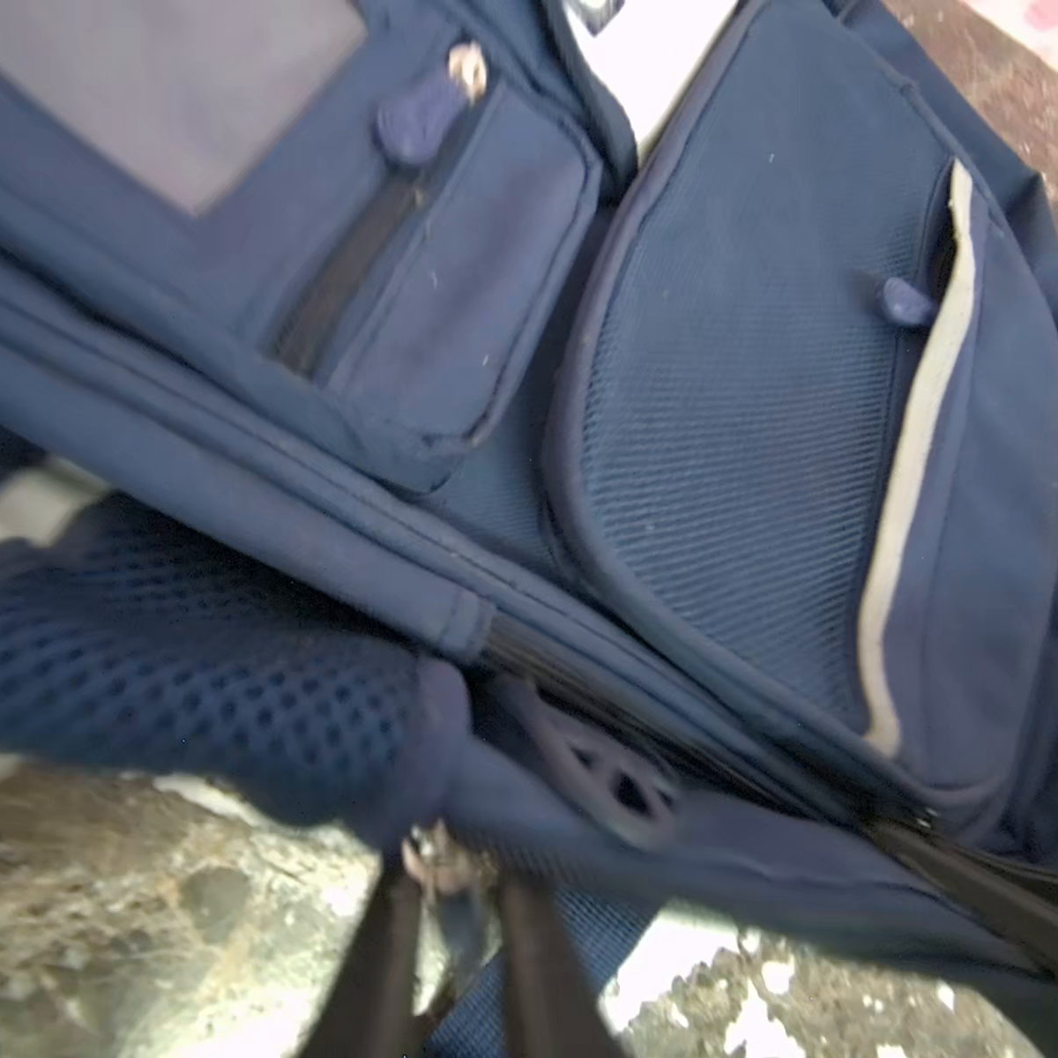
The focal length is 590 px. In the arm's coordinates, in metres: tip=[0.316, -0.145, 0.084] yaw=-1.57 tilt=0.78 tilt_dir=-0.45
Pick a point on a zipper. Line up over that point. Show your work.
Zipper: pixel (411, 189)
Going straight down, the gripper lands at: (452, 870)
Error right in the image ≈ -0.008 m
Error up in the image ≈ 0.117 m
Image right, in the arm's axes = (cos(yaw), sin(yaw)) = (cos(-1.57), sin(-1.57)) = (0.001, -1.000)
Image up, in the arm's axes = (-sin(yaw), cos(yaw)) = (1.000, 0.001)
Move = error right × image right + error up × image up = -0.008 × (0.001, -1.000) + 0.117 × (1.000, 0.001) = (0.117, 0.008) m
Target = tip + move = (0.316, -0.145) + (0.117, 0.008) = (0.433, -0.137) m
Distance to move = √(0.117² + 0.008²) = 0.117 m
Lined up already (within 0.02 m)? 0.117 ≥ 0.02, so no
